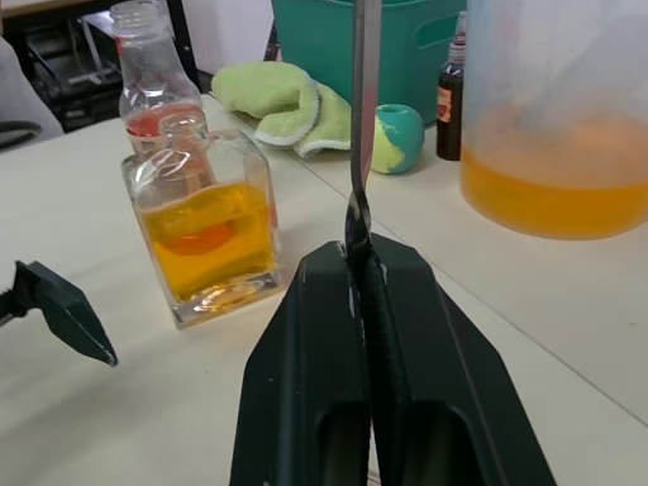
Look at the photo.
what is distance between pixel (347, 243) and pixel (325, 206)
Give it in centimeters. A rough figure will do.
37 centimeters

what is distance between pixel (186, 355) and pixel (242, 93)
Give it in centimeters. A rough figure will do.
35 centimeters

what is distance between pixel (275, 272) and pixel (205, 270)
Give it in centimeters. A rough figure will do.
5 centimeters

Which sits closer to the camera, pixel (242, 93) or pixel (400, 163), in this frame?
Pixel (400, 163)

